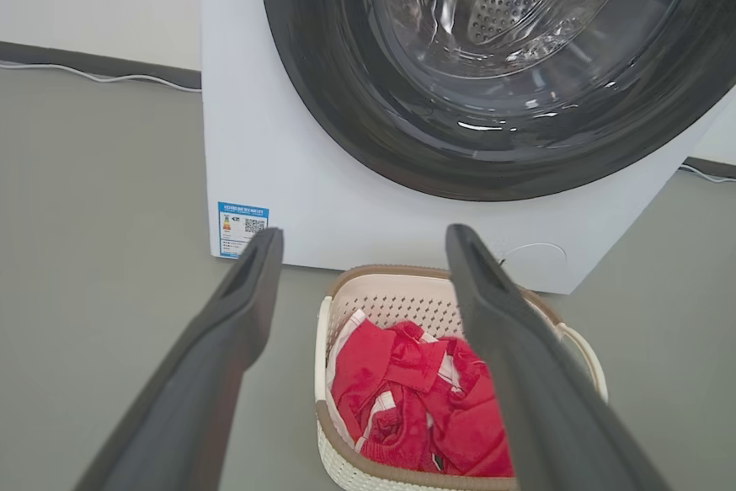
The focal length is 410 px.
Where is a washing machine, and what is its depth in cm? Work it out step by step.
Pixel: (482, 43)
Endpoints: (203, 89), (730, 89)
Apparent size = 730 − 203 = 527 px
Real size ≈ 55.7 cm
Distance from the camera = focal length × real size / apparent size = 410 × 55.7 / 527 = 43.3 cm
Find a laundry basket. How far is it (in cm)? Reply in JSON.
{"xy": [400, 293], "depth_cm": 52.8}
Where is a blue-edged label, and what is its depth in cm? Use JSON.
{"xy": [242, 220], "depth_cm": 55.7}
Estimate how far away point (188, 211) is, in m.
0.654
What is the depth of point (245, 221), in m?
0.558
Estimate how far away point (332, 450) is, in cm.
37.9
